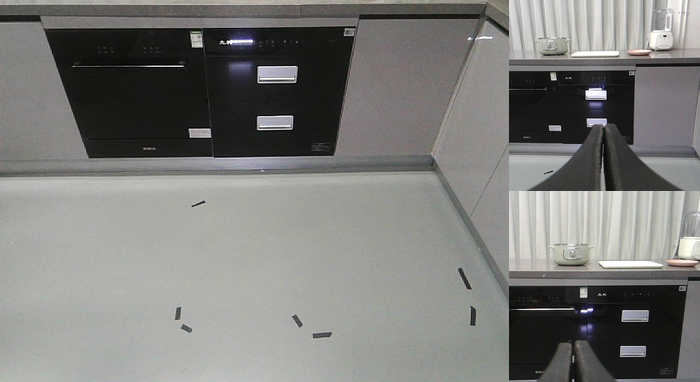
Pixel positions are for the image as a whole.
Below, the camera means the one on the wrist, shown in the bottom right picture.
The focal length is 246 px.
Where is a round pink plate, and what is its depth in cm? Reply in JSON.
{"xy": [682, 263], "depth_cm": 154.0}
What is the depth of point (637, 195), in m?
1.90
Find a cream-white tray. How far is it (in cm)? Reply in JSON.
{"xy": [630, 264], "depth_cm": 163.4}
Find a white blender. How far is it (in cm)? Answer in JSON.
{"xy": [696, 235], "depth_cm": 186.8}
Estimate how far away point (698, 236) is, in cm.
185.4
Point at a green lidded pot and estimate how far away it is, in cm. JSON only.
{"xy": [570, 253], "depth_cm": 153.6}
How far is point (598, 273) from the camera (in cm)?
140.7
